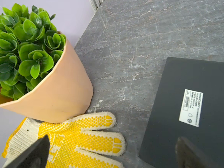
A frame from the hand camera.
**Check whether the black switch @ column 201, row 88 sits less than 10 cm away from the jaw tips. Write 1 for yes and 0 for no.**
0

